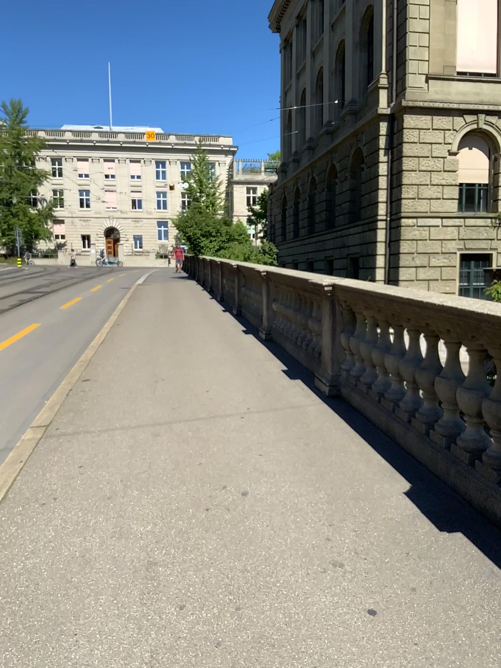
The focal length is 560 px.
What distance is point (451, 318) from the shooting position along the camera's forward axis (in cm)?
302

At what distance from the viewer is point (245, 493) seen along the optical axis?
3213 mm

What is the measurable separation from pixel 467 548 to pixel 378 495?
2.03ft

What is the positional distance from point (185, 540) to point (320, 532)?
0.66m

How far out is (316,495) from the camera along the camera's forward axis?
314 cm

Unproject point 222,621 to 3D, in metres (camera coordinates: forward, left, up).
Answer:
(2.14, 0.11, -1.10)

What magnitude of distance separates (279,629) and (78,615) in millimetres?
792

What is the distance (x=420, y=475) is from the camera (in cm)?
336

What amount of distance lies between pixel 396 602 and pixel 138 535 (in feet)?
4.21

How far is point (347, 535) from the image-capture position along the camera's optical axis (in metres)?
2.71

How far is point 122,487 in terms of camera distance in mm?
3355

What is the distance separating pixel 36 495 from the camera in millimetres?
3271

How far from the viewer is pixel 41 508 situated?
3.11 meters

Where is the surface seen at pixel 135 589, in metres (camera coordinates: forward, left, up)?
(2.35, 0.49, -1.08)

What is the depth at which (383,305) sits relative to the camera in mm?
3949

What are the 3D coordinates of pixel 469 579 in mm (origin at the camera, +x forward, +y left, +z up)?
(2334, -907, -1028)
